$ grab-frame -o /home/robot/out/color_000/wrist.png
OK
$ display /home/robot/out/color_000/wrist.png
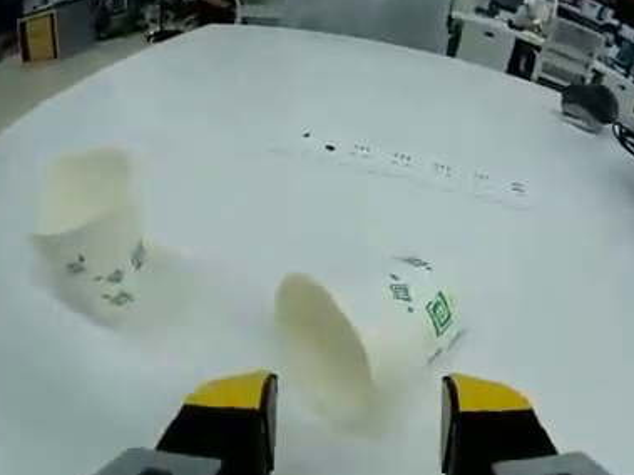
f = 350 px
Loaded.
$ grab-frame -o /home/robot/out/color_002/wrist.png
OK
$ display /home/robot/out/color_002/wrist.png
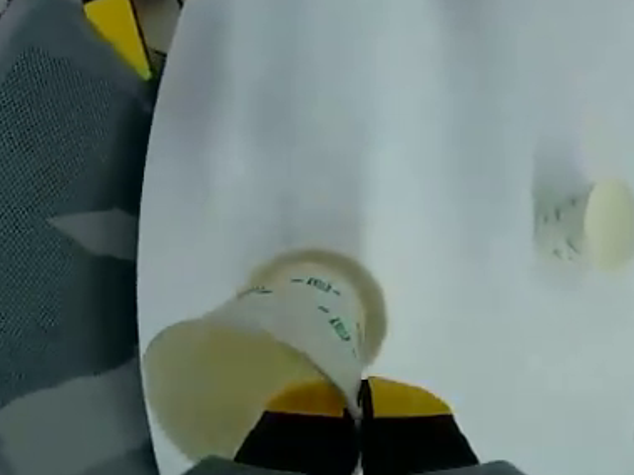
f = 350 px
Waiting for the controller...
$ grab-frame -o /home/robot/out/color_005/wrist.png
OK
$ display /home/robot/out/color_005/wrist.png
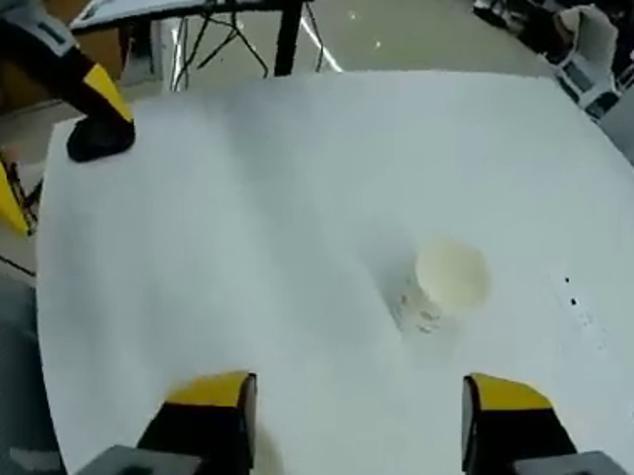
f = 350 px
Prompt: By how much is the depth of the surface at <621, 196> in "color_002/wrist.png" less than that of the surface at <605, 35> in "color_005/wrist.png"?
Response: 89.4 centimeters

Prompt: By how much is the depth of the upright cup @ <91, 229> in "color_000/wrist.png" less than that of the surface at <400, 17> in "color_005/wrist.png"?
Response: 241.2 centimeters

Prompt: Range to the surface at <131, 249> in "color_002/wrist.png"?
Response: ~32.5 centimeters

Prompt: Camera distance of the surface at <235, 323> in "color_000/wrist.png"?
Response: ~20.3 centimeters

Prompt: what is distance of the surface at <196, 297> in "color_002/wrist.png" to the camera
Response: ~27.5 centimeters

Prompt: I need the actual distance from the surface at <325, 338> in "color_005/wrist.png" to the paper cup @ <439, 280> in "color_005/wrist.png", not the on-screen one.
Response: ~11.6 centimeters

